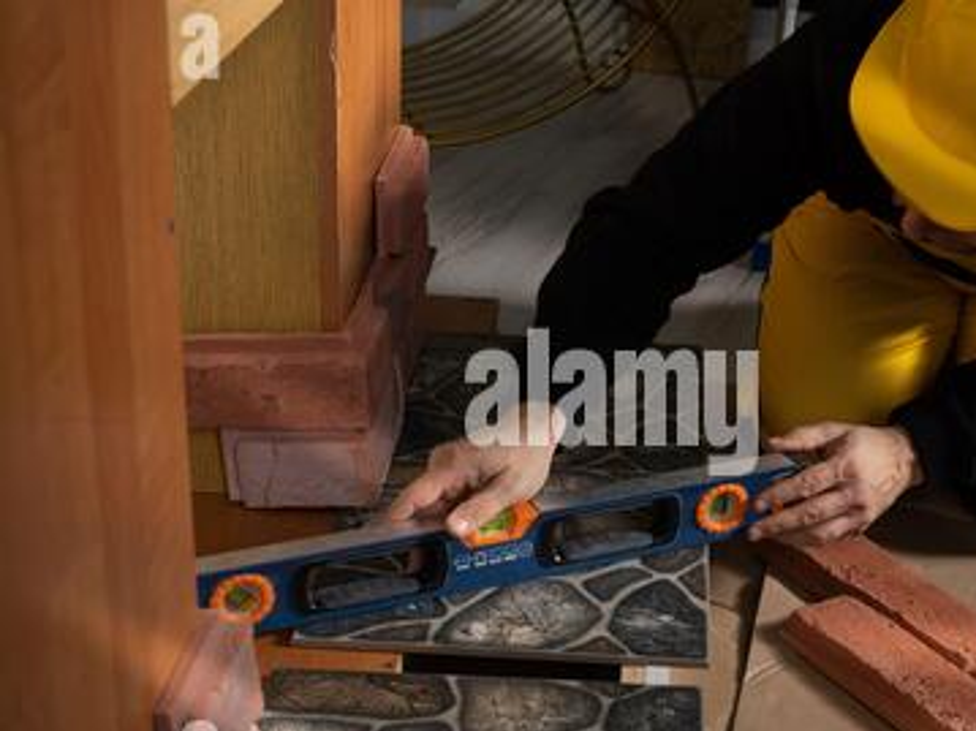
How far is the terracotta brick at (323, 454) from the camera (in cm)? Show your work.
Edges: (227, 492), (403, 421)
True size ≈ 19.8 cm
Size in pixels = √((403 - 227)² + (492 - 421)²) = 190 px
Focal length ≈ 1500 px
Distance from the camera = focal length × true size / size in pixels = 1500 × 19.8 / 190 = 156.3 cm
